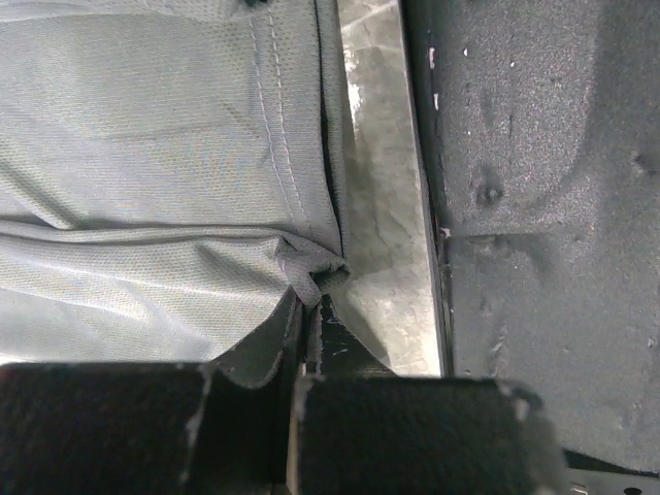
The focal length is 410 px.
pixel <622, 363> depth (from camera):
5.5 inches
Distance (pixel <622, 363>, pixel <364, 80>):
5.1 inches
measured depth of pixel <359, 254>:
5.7 inches
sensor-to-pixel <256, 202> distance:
5.4 inches
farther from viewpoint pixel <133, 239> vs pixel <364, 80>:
pixel <133, 239>
